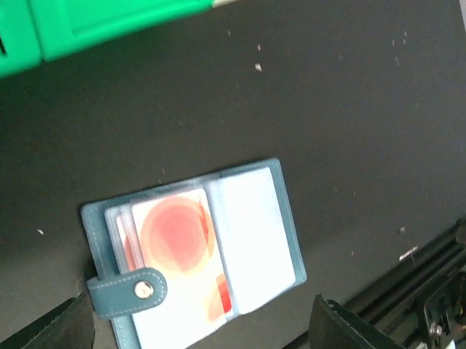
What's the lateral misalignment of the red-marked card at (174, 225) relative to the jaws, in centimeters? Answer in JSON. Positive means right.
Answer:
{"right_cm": -1.8}
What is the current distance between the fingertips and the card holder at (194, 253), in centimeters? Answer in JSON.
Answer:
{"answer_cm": 11.6}
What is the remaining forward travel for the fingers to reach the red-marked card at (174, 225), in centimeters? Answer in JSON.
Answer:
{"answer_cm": 10.6}
